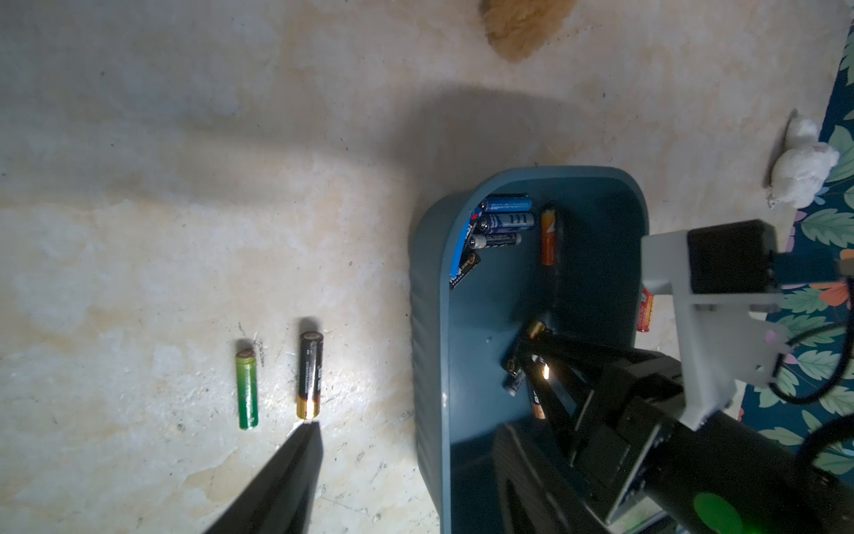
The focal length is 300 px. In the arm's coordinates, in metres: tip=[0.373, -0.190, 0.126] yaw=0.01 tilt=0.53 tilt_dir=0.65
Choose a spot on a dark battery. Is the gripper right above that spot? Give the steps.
Dark battery: at (309, 338)
Spot straight below the gripper: (343, 324)
Offset right in the picture: about -0.022 m
Offset up in the picture: about -0.002 m
Picture right, in the arm's axes = (cos(yaw), sin(yaw)) = (cos(0.01), sin(0.01)) = (1.000, 0.010)
Picture up, in the arm's axes = (-sin(yaw), cos(yaw)) = (-0.010, 1.000)
Move = offset right * picture right + offset up * picture up = -0.022 * (1.000, 0.010) + (-0.002) * (-0.010, 1.000) = (-0.022, -0.002) m
Target = tip + move = (0.373, -0.190) + (-0.022, -0.002) = (0.351, -0.192) m
Distance to move = sqrt((-0.022)^2 + (-0.002)^2) = 0.022 m
Lined up (within 0.02 m)? 0.022 >= 0.02, so no
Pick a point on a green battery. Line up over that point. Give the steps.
Green battery: at (247, 384)
Spot straight below the gripper: (343, 324)
Offset right in the picture: about -0.056 m
Offset up in the picture: about -0.023 m
Picture right, in the arm's axes = (cos(yaw), sin(yaw)) = (cos(0.01), sin(0.01)) = (1.000, 0.010)
Picture up, in the arm's axes = (-sin(yaw), cos(yaw)) = (-0.010, 1.000)
Move = offset right * picture right + offset up * picture up = -0.056 * (1.000, 0.010) + (-0.023) * (-0.010, 1.000) = (-0.056, -0.024) m
Target = tip + move = (0.373, -0.190) + (-0.056, -0.024) = (0.317, -0.214) m
Distance to move = sqrt((-0.056)^2 + (-0.024)^2) = 0.061 m
Lined up to begin with (within 0.02 m)? 0.061 >= 0.02, so no
